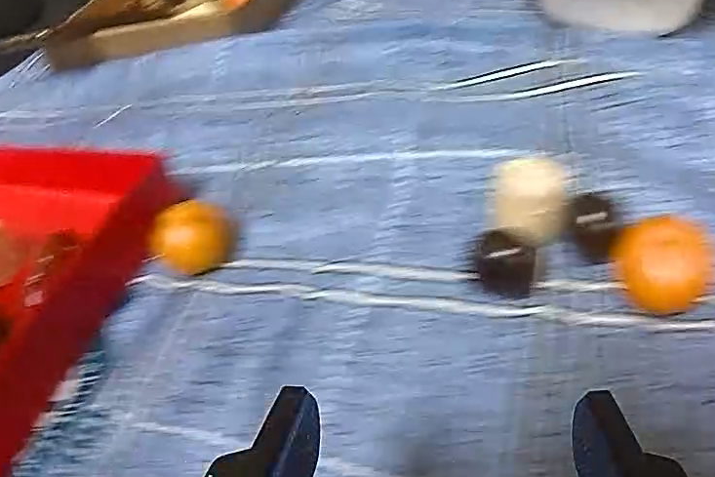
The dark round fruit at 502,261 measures 0.024 metres across.
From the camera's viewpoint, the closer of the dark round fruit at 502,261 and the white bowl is the dark round fruit.
